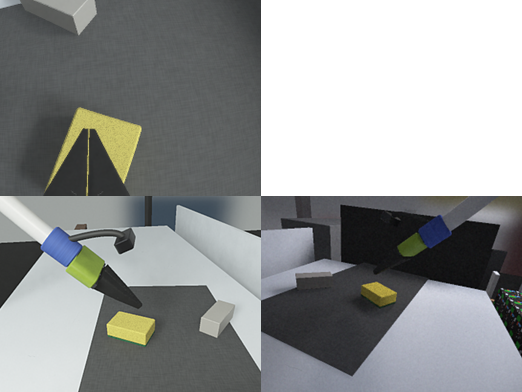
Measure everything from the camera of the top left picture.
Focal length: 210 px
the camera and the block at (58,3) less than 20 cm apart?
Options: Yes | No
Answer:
No
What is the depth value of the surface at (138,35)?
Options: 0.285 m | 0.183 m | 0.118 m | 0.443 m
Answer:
0.285 m
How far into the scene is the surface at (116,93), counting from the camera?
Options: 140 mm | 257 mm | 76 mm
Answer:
257 mm
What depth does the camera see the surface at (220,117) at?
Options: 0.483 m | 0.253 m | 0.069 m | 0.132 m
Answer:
0.253 m
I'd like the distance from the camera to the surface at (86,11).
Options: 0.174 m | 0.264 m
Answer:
0.264 m
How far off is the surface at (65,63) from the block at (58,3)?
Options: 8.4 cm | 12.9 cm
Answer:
8.4 cm
